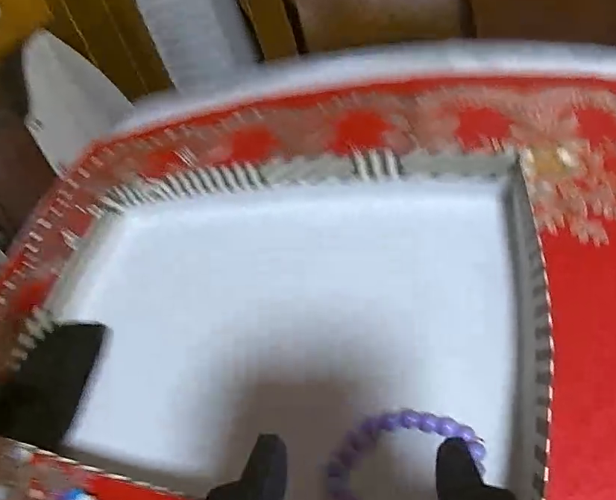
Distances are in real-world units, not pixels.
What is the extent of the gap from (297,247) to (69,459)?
0.210m

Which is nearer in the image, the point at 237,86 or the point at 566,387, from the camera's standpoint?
the point at 566,387

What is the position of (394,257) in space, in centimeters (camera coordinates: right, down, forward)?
(5.4, 0.4, 28.1)

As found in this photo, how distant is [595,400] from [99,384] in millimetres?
302

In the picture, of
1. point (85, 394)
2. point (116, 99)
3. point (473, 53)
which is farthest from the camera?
point (116, 99)

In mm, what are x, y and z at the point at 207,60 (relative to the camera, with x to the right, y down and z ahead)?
(-266, -499, 1103)

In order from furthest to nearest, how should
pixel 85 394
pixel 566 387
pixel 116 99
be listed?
pixel 116 99 → pixel 85 394 → pixel 566 387

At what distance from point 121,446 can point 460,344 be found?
0.677 ft

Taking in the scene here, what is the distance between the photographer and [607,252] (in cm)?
24.3

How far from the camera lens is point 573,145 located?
1.057 ft

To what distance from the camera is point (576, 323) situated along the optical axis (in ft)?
0.713

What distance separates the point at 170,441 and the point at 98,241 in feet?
0.649

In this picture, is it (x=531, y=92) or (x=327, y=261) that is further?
(x=531, y=92)

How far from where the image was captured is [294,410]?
228 mm

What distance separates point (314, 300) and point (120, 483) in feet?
0.531

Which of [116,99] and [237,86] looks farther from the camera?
[116,99]

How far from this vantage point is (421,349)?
0.231 metres

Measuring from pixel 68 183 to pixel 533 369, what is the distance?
0.560 meters

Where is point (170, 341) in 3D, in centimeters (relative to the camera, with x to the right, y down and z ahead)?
(-9.1, 5.7, 28.7)

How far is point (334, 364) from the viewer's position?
24.0cm

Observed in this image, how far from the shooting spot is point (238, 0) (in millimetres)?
1119

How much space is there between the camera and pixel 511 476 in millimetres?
168

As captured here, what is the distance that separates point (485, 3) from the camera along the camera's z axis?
2.341ft
